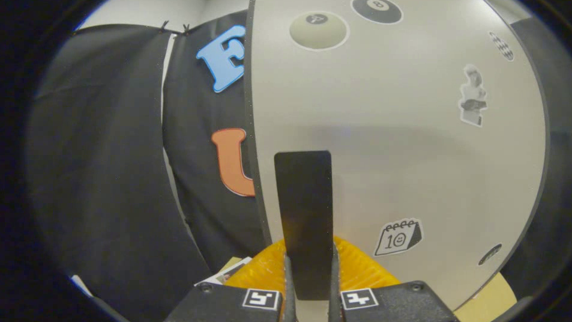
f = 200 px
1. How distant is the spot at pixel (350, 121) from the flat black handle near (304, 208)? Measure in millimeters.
78 millimeters
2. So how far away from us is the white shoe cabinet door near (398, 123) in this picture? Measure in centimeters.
12.6 centimeters
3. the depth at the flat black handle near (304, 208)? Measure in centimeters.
10.6 centimeters
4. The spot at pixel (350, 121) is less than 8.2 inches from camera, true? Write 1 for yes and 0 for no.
1
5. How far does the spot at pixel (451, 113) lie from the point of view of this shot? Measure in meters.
0.111 meters
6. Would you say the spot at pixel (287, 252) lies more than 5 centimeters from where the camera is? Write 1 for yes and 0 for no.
1
